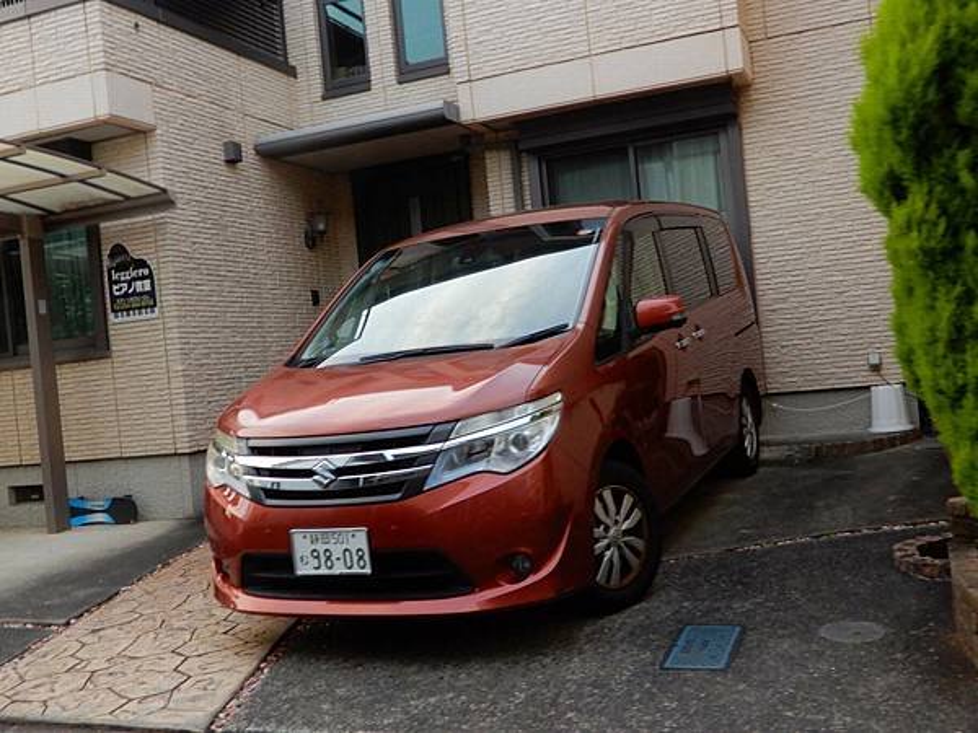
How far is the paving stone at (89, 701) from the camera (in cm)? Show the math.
Opposite edges: (42, 701), (136, 701)
True size ~ 40.7 cm
Apparent size = 136 - 42 = 94 px
Focal length ~ 970 px
Depth = focal length * true size / apparent size = 970 * 40.7 / 94 = 420.0 cm
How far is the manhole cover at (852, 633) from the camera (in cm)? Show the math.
Opposite edges: (819, 630), (885, 633)
True size ~ 27.2 cm
Apparent size = sqrt((885 - 819)**2 + (633 - 630)**2) = 66 px
Depth = focal length * true size / apparent size = 970 * 27.2 / 66 = 399.8 cm
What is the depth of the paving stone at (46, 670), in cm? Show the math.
Opposite edges: (22, 670), (79, 668)
True size ~ 27.2 cm
Apparent size = sqrt((79 - 22)**2 + (670 - 668)**2) = 57 px
Depth = focal length * true size / apparent size = 970 * 27.2 / 57 = 462.9 cm
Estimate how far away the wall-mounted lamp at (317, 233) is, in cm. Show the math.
Opposite edges: (320, 212), (310, 250)
True size ~ 41.3 cm
Apparent size = sqrt((320 - 310)**2 + (250 - 212)**2) = 39 px
Depth = focal length * true size / apparent size = 970 * 41.3 / 39 = 1027.2 cm
